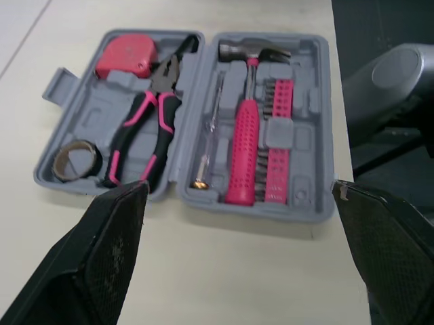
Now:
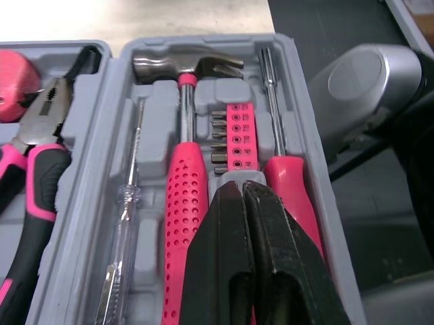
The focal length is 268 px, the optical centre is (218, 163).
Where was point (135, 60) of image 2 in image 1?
[220, 46]
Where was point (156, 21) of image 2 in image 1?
[232, 18]
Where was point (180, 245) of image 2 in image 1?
[241, 151]
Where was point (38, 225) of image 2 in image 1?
[166, 133]
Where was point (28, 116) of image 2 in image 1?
[156, 76]
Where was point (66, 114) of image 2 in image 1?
[178, 77]
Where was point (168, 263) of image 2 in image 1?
[234, 159]
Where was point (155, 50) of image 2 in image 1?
[234, 40]
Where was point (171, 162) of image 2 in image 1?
[239, 109]
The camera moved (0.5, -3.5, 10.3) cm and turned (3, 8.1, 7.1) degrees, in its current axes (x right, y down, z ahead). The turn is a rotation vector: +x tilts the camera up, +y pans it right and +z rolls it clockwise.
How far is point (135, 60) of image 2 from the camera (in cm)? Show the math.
In image 1: (220, 46)
Lens distortion: small
Without the rotation = (220, 46) rotated by (-3, -8.1, -7.1) degrees = (169, 64)
Disparity in x = 169 - 135 = 34 px
Pixels from centre = 169 - 218 = -49 px
Depth = (focal length × move right - pixels from centre × move ahead) / disparity = (268 × 0.5 - (-49) × 10.3) / 34 = (134 - (-504.7)) / 34 = 638.7 / 34 = 18.8 cm
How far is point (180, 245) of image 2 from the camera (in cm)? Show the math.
In image 1: (241, 151)
Lens distortion: small
Without the rotation = (241, 151) rotated by (-3, -8.1, -7.1) degrees = (202, 165)
Disparity in y = 165 - 245 = -80 px
Pixels from centre = 165 - 163 = 2 px
Depth = (focal length × move down - pixels from centre × move ahead) / disparity = (268 × (-3.5) - 2 × 10.3) / (-80) = (-938 - 20.6) / (-80) = -958.6 / (-80) = 12.0 cm
